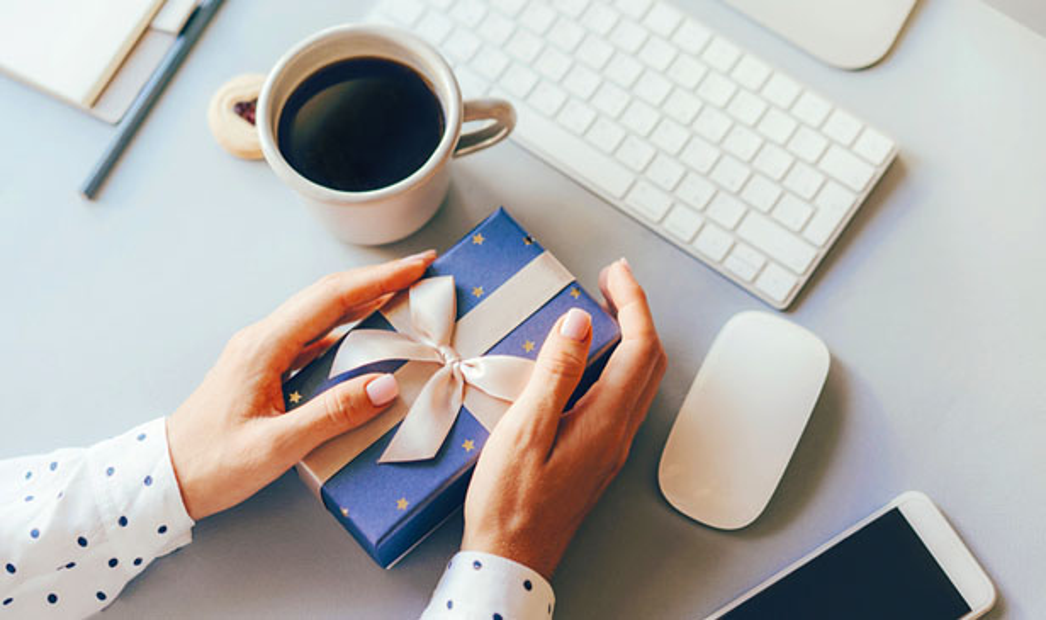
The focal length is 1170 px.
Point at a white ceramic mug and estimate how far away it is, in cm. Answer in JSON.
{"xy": [406, 192], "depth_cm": 54.1}
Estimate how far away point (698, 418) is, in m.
0.60
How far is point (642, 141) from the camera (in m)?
0.62
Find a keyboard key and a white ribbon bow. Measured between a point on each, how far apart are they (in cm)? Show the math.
Keyboard key: at (578, 152), depth ≈ 62.7 cm
White ribbon bow: at (444, 377), depth ≈ 53.5 cm
Difference in the image plane ≈ 13.3 cm
Depth difference = 62.7 - 53.5 = 9.2 cm
Distance = √(difference in the image plane² + depth difference²) = √(13.3² + 9.2²) = 16.2 cm
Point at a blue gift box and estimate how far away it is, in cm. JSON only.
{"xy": [440, 478], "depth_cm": 53.0}
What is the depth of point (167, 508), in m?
0.55
